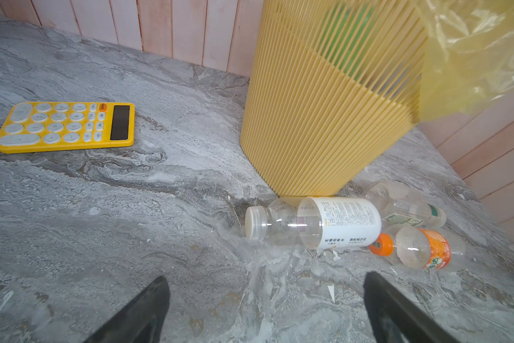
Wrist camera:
[request] Is the yellow lattice bin at (326,127) to the gripper's left or to its right? Return JSON.
[reply] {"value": "right"}
[request] Along the approach vector, what's the offset from the TCP to the yellow calculator at (66,127) (meters)? Return JSON.
[reply] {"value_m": 0.196}
[request] Give me the range from the camera to the yellow lattice bin at (326,127). Give it in meters. Return JSON.
[reply] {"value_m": 0.207}
[request] Homework: in the wrist camera image, how far above or below the gripper axis is the yellow lattice bin at (326,127) (meters)? Return JSON. Count down as positive.
[reply] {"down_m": -0.032}
[request] In the wrist cam, what up/down offset separates the end effector's pointing axis from the yellow calculator at (66,127) (meters)? Return JSON. Use signs: + is down.
[reply] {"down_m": -0.017}
